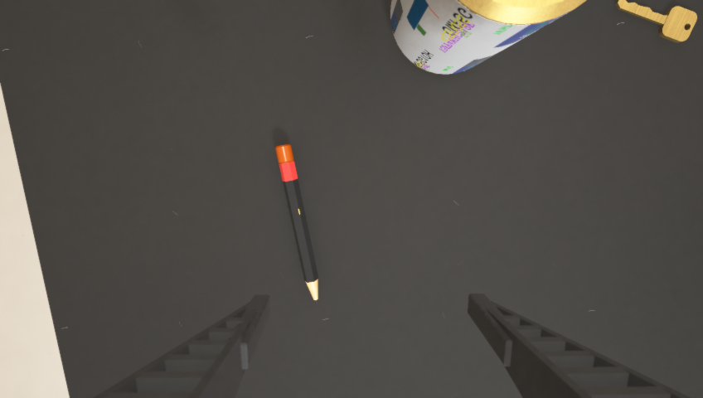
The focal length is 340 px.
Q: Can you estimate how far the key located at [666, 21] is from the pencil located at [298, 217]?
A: 27.2 centimetres or so.
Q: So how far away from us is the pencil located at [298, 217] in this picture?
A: It's about 23.5 centimetres away.
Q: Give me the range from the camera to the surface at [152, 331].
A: Roughly 26.2 centimetres from the viewpoint.
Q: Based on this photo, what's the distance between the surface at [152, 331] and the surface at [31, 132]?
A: Estimated: 16.6 centimetres.
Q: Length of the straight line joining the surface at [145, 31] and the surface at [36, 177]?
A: I get 13.1 centimetres.
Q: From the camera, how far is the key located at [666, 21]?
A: 21.7 centimetres or so.
